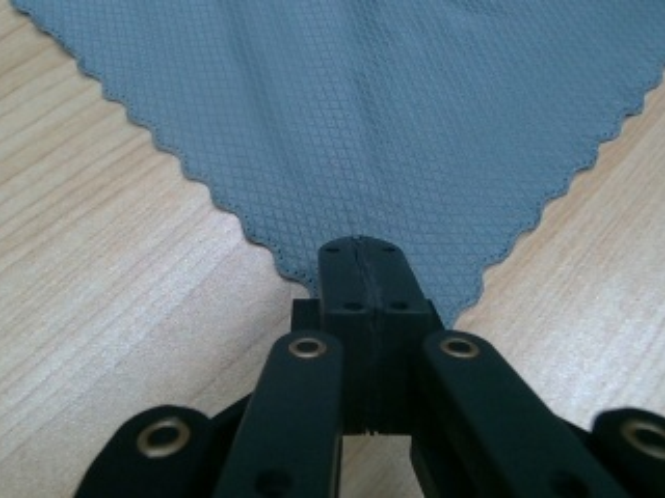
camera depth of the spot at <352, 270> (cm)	9
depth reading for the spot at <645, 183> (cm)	13
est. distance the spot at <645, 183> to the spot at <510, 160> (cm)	4
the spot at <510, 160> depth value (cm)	13
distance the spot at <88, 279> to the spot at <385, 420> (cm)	8
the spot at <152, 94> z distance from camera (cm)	14
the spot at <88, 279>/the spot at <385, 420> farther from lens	spot at <88, 279>
